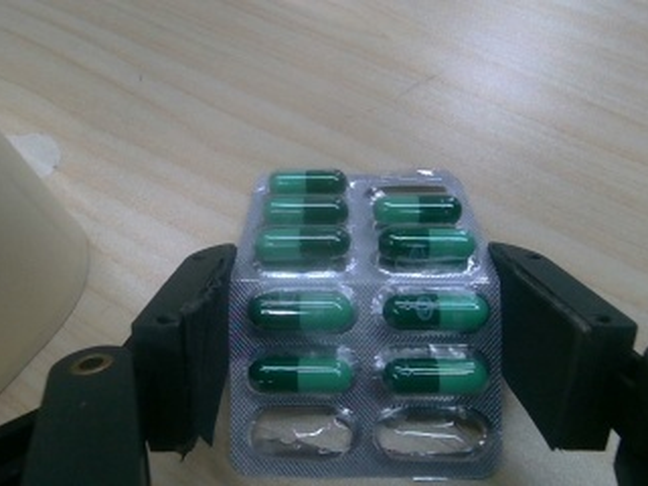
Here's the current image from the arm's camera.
measured distance the point at (335, 430) to the point at (537, 278) (mm): 44
the point at (335, 430) range from camera (mm): 78
distance between the point at (578, 329) and the point at (35, 88) (mm): 172
depth at the point at (537, 278) (mm): 77
camera-to-point at (45, 134) distance (mm): 138
